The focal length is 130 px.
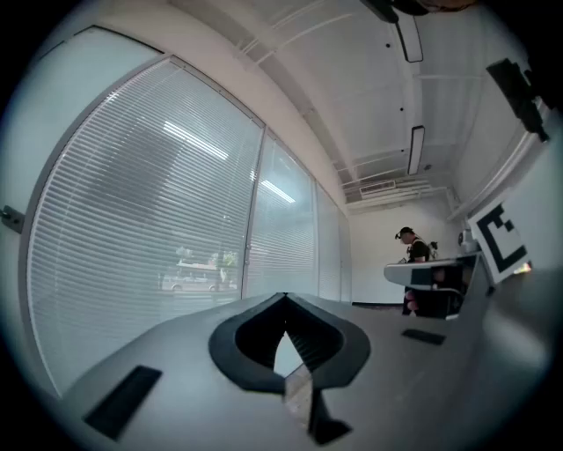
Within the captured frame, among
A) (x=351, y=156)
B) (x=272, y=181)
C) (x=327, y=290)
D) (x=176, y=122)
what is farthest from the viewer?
(x=351, y=156)

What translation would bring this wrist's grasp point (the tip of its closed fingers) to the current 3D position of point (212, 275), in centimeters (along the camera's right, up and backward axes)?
(-39.2, -21.7, -54.5)

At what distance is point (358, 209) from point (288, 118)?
2915 millimetres

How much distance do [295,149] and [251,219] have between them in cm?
122.7

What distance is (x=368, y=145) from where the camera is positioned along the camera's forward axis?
2.208 m

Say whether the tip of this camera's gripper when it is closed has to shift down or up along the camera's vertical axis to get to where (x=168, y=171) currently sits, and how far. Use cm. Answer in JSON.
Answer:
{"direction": "up", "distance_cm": 32.9}

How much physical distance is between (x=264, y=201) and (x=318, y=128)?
7.032 feet

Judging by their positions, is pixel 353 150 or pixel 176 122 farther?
pixel 353 150

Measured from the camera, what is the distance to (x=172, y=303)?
46.6cm

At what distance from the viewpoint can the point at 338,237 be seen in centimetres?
246.0

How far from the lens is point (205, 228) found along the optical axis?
2.157 feet

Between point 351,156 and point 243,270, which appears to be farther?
point 351,156

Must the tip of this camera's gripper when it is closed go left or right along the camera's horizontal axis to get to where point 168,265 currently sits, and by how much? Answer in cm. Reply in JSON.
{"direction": "left", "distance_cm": 53.0}

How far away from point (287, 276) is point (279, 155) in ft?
3.990

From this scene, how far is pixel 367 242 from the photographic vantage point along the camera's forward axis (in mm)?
3111

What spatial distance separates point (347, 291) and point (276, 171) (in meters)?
2.902

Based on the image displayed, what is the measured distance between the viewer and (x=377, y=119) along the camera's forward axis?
164.8 centimetres

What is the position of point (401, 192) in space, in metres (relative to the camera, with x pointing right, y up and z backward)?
(2.862, 0.809, -2.507)

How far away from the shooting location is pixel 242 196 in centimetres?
88.3

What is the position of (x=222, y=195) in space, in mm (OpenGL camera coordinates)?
(-369, 190, -761)

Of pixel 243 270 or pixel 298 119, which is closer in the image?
pixel 243 270

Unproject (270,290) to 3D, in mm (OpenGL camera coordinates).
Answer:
(-93, -500, -971)

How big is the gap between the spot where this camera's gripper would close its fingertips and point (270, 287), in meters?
0.970

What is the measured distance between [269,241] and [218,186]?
0.553m

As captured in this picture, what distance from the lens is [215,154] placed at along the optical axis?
0.744m

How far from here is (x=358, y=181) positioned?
3064 mm

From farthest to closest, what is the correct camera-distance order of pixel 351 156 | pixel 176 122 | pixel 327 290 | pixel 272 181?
pixel 351 156, pixel 327 290, pixel 272 181, pixel 176 122
